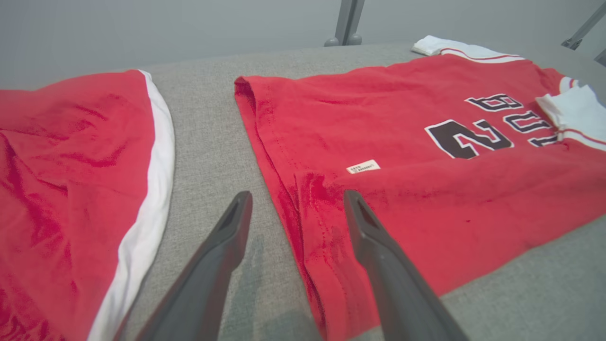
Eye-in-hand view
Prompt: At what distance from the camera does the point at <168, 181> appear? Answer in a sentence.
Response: Along the camera's viewing axis, the point at <168, 181> is 152 mm out.

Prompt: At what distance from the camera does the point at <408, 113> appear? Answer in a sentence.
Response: Along the camera's viewing axis, the point at <408, 113> is 213 mm out.

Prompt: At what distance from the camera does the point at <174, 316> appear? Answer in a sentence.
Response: Along the camera's viewing axis, the point at <174, 316> is 57 mm out.

